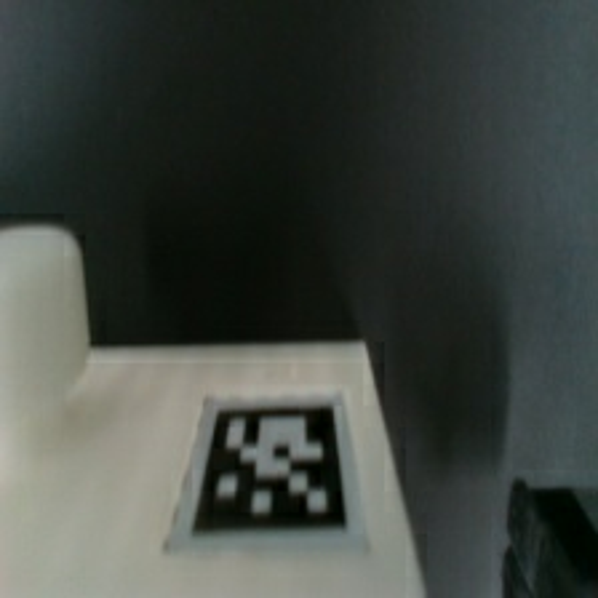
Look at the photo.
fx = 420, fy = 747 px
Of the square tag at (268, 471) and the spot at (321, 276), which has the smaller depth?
The square tag at (268, 471)
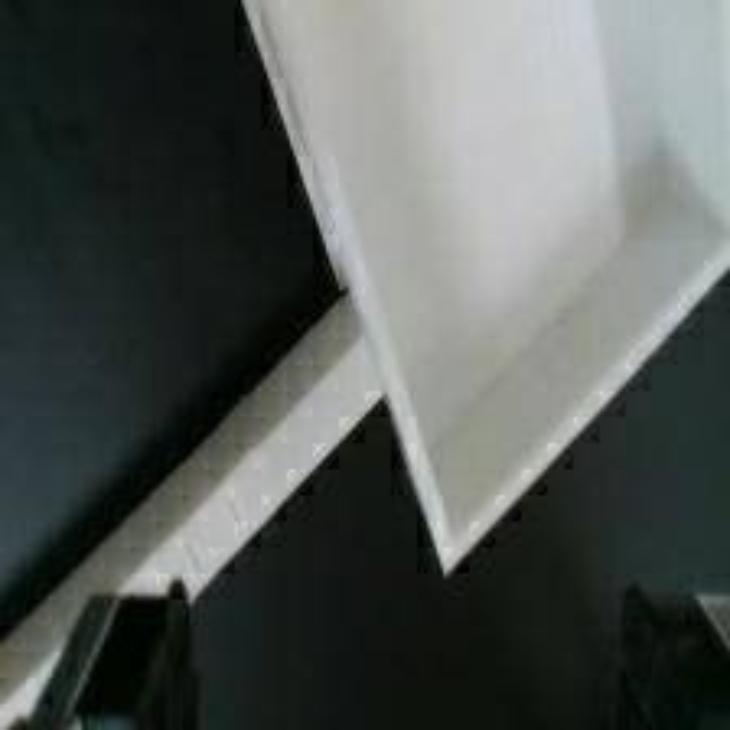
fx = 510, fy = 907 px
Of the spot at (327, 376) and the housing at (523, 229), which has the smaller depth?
The housing at (523, 229)
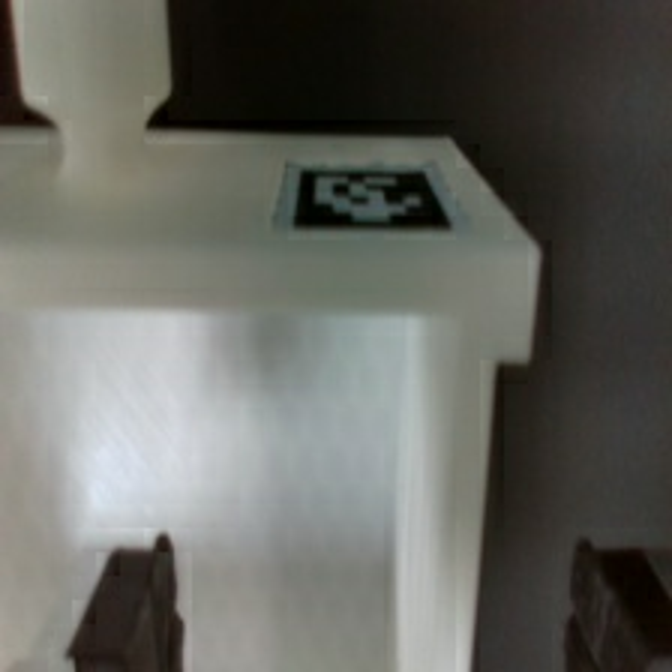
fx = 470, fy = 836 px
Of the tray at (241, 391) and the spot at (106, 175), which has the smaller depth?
The spot at (106, 175)
